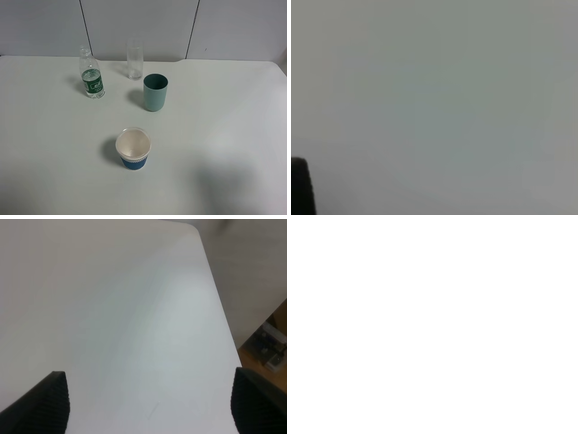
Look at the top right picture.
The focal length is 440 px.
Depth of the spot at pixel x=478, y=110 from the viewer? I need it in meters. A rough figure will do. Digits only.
0.41

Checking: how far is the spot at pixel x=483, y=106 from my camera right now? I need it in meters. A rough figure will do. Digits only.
0.41

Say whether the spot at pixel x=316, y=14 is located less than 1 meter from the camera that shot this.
yes

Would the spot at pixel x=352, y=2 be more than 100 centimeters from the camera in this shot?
no

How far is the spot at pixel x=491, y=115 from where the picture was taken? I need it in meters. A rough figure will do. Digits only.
0.41

